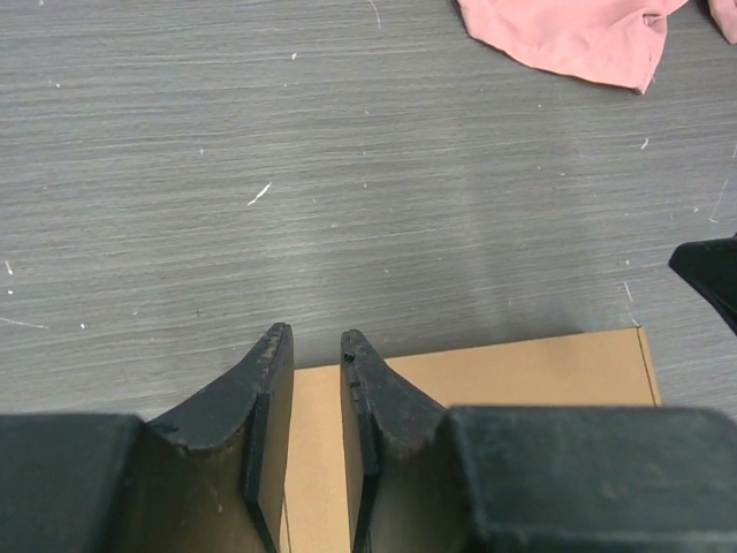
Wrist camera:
Counting only the direction the gripper points, the box at [585, 369] is ahead of the jaw tips by 8cm.
The lateral shift required before the jaws line up with the box at [585, 369] is 18cm to the right.
